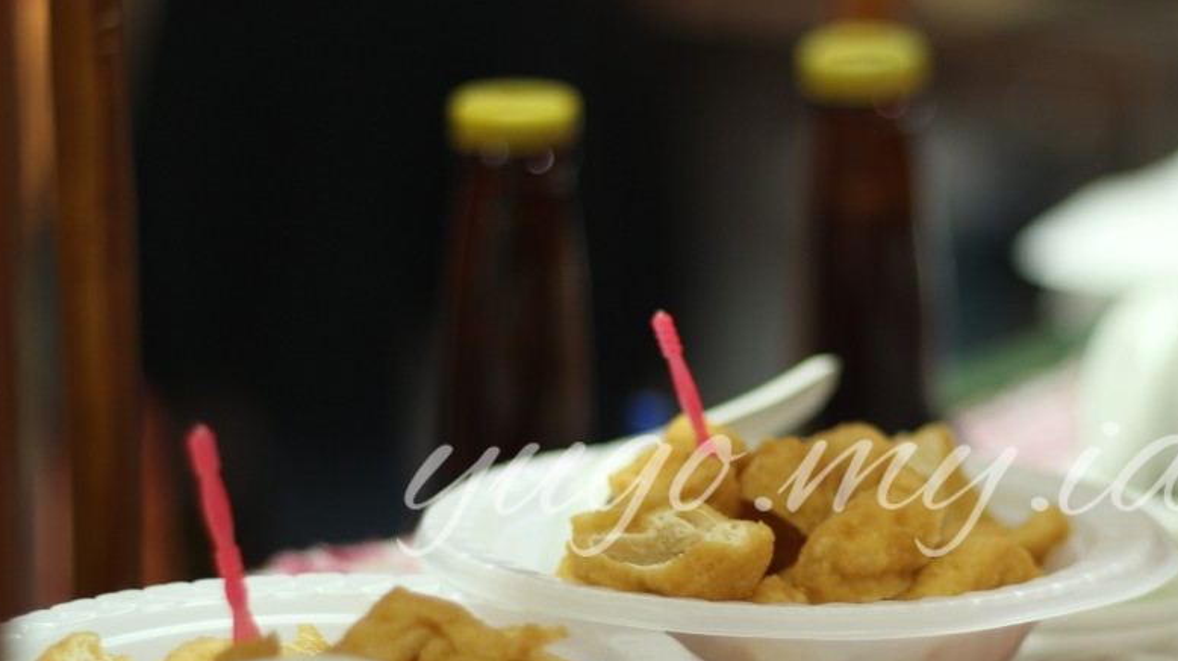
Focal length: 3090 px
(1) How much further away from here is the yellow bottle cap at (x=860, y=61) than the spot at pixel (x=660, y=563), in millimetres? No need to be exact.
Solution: 185
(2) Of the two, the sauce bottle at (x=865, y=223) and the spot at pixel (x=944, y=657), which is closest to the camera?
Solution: spot at pixel (x=944, y=657)
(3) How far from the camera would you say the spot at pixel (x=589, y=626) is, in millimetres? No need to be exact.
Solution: 540
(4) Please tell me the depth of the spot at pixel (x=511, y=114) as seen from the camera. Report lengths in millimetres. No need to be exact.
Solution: 706
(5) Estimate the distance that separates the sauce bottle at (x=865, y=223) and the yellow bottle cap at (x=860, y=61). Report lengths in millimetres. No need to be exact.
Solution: 39
